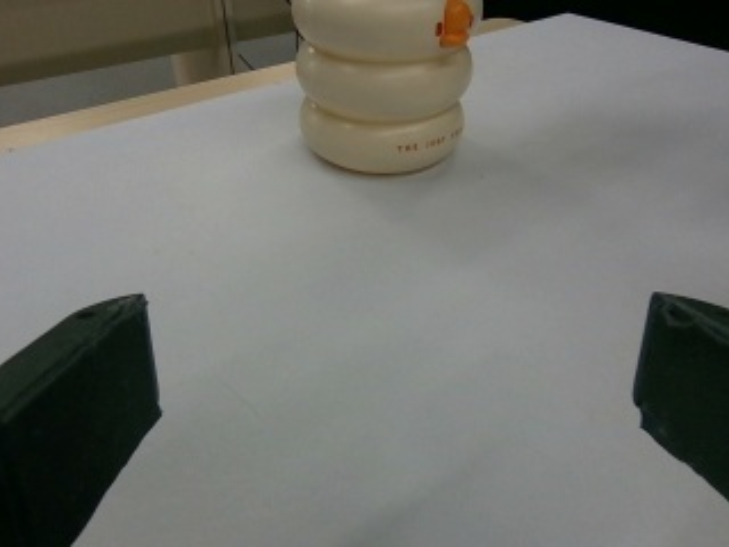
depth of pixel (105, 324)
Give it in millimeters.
72 millimeters
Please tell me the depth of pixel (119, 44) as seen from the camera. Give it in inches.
55.7 inches
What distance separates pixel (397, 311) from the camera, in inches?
8.5 inches
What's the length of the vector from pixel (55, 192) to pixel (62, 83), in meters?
1.387 meters
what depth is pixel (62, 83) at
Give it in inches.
54.4 inches
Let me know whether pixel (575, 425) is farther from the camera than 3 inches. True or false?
True
